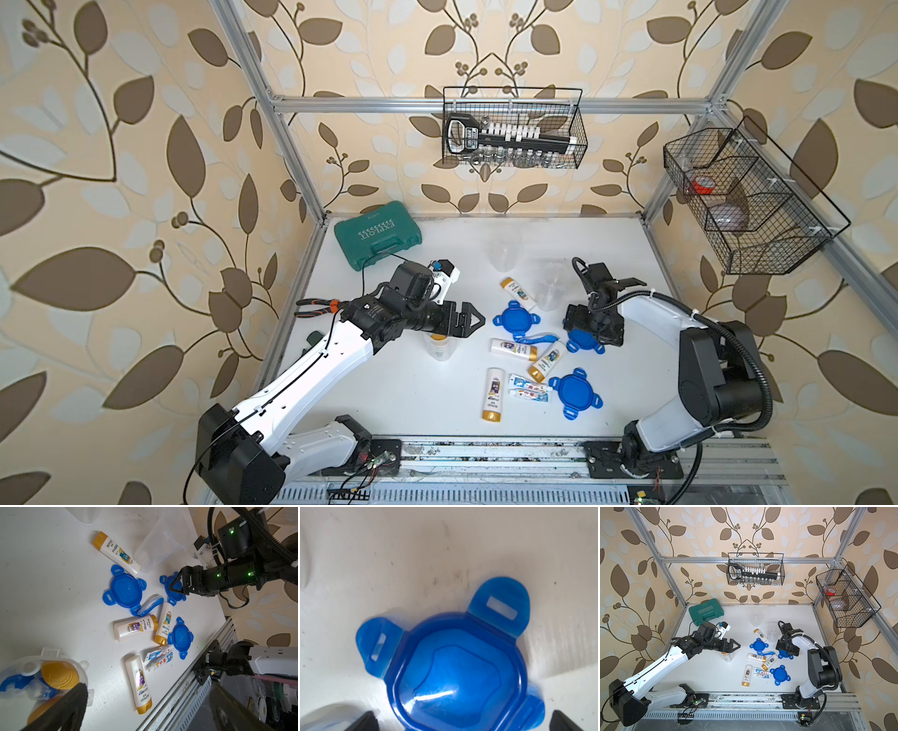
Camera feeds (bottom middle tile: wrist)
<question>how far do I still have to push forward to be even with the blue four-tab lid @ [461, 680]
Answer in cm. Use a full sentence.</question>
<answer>Along where the gripper points, the separation between its tips and the blue four-tab lid @ [461, 680] is 1.8 cm.</answer>
